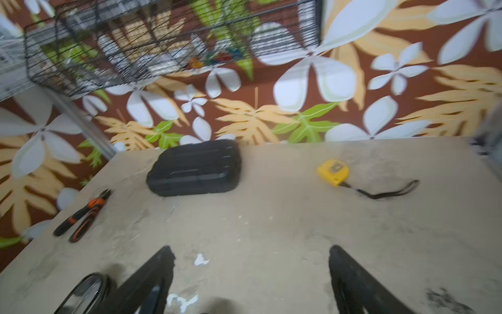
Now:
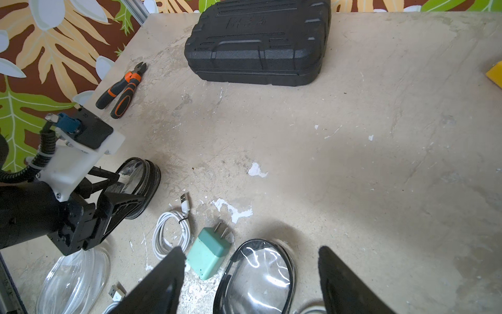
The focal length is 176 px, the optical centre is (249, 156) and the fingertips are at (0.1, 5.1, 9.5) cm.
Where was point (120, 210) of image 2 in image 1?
out of view
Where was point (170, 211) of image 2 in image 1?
out of view
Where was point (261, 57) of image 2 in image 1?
[199, 179]
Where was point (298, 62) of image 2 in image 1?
[221, 180]
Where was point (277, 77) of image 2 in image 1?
[212, 188]
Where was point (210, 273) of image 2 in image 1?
out of view
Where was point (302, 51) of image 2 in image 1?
[222, 173]
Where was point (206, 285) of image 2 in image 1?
out of view
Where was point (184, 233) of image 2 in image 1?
out of view
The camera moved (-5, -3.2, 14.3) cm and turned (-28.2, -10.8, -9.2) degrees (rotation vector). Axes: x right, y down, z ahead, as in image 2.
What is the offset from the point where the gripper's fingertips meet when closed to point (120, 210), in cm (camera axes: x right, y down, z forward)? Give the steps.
Same point in image 1: out of view, so can't triangulate
Depth ≈ 25.6 cm
Right of the camera ≈ -18.9 cm
Down from the camera ≈ 7.3 cm
Offset = (right, down, depth) − fingertips = (-18.9, 7.3, 25.6) − (0.1, 5.1, 9.5) = (-19.0, 2.2, 16.1) cm
Between the fingers? no
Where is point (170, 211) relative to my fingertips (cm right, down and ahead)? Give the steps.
Same point in image 1: out of view, so can't triangulate
Depth ≈ 28.4 cm
Right of the camera ≈ -12.8 cm
Down from the camera ≈ 8.3 cm
Offset = (right, down, depth) − fingertips = (-12.8, 8.3, 28.4) − (0.1, 5.1, 9.5) = (-12.9, 3.2, 18.9) cm
Between the fingers? no
